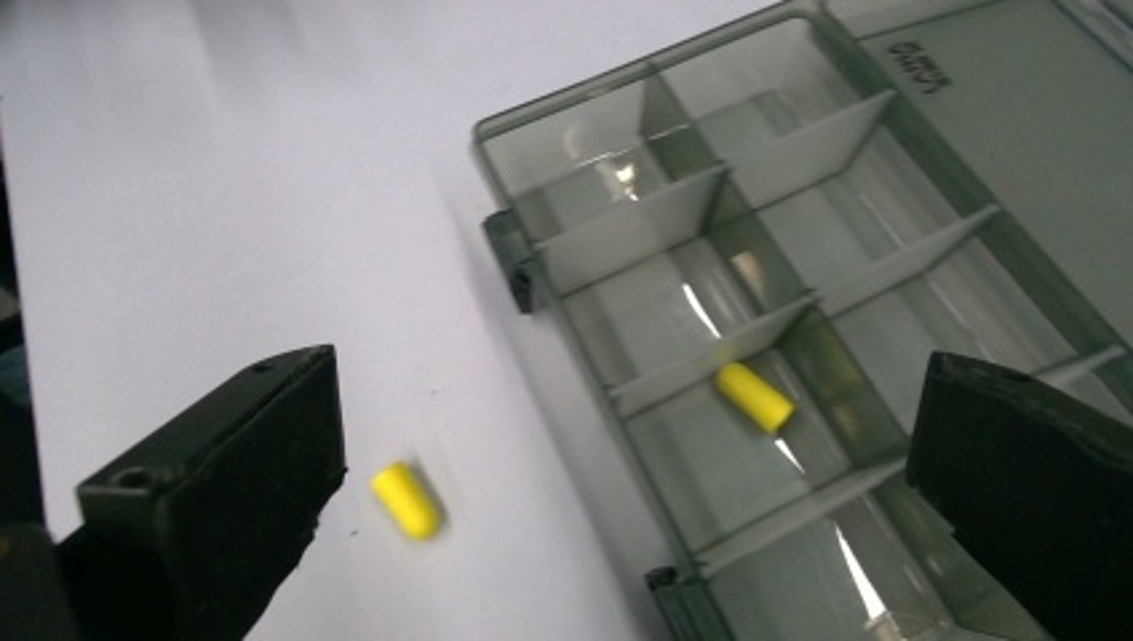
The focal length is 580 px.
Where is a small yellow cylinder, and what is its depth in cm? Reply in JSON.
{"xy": [741, 385], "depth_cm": 18.5}
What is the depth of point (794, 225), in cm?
21.4
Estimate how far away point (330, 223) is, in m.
0.23
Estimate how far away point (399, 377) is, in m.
0.20
